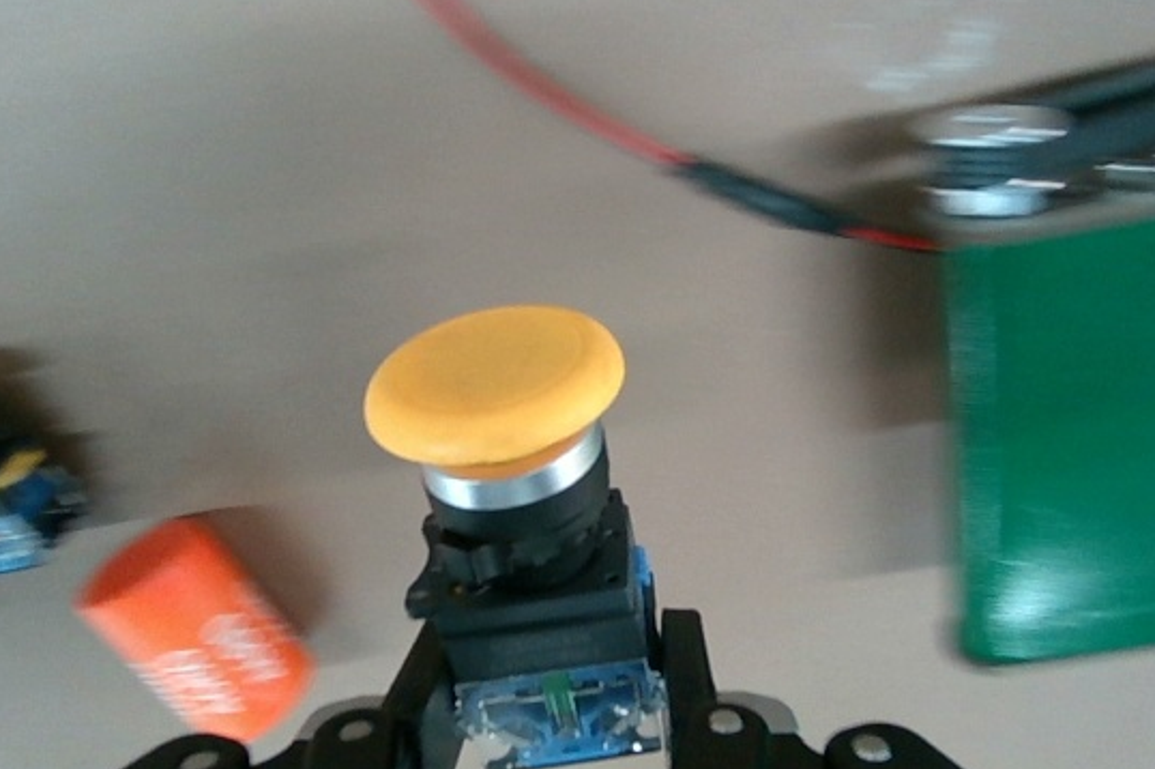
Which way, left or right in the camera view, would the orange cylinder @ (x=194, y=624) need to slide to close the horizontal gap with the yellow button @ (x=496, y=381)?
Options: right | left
right
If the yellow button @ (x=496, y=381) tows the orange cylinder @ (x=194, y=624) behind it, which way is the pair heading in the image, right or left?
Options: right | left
right
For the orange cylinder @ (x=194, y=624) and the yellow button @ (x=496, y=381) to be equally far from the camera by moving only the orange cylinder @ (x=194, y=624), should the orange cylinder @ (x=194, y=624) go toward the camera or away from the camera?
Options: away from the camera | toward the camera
toward the camera
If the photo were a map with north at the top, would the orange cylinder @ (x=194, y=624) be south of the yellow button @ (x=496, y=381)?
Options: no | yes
yes
